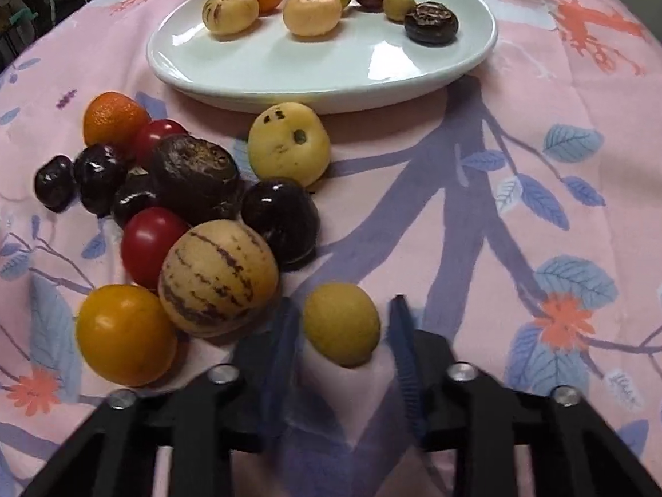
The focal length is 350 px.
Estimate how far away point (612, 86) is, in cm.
20.8
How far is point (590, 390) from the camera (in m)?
0.098
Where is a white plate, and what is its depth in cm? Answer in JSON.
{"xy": [365, 64], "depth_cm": 21.4}
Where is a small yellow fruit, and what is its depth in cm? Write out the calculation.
Pixel: (286, 139)
Edge pixels: (248, 135), (330, 150)
Span in pixels = √((330 - 248)² + (150 - 135)²) = 83 px
Real span ≈ 3.6 cm
Distance = focal length × real span / span in pixels = 350 × 3.6 / 83 = 15.2 cm
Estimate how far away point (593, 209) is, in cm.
14.9
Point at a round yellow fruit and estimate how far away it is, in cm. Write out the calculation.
Pixel: (340, 318)
Edge pixels: (312, 292), (372, 353)
Span in pixels = √((372 - 312)² + (353 - 292)²) = 86 px
Real span ≈ 2.9 cm
Distance = focal length × real span / span in pixels = 350 × 2.9 / 86 = 11.8 cm
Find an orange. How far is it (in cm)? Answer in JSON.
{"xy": [114, 117], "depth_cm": 15.5}
